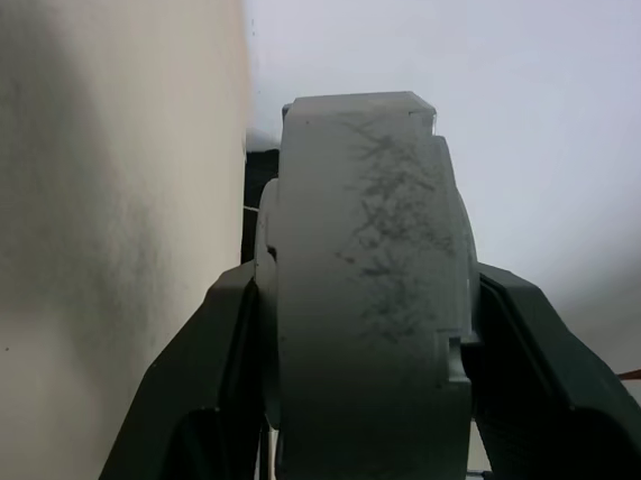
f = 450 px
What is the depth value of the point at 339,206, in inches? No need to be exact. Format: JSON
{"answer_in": 3}

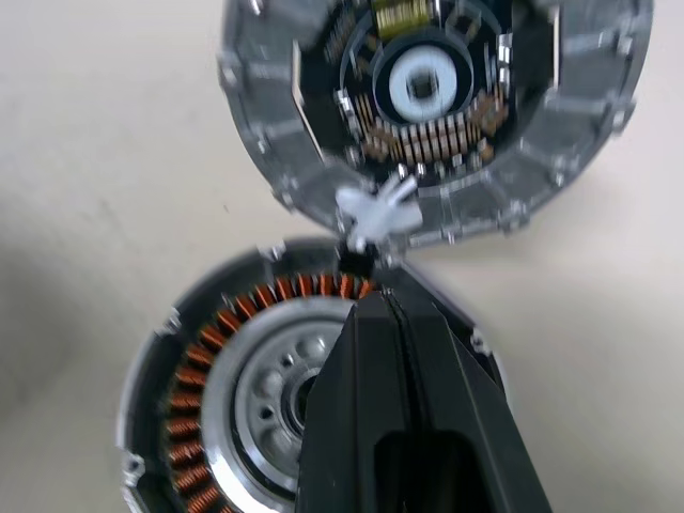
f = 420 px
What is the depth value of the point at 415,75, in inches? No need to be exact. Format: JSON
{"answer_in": 4}

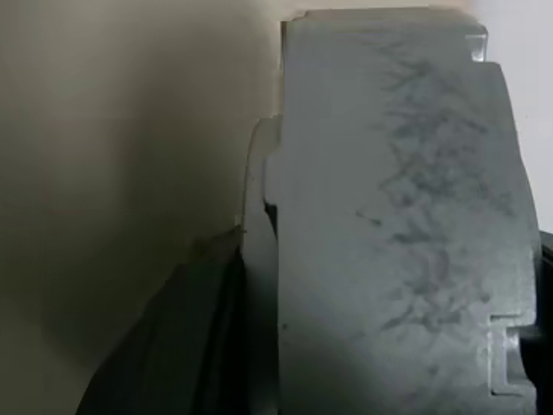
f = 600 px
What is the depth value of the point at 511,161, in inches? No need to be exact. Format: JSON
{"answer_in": 3}

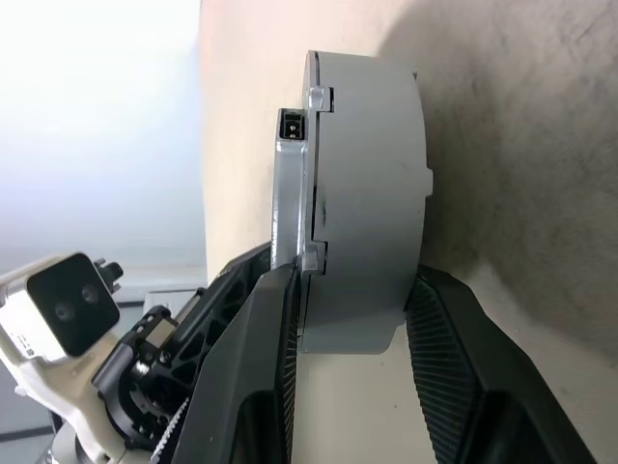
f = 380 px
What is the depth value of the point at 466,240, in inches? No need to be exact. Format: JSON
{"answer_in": 4}

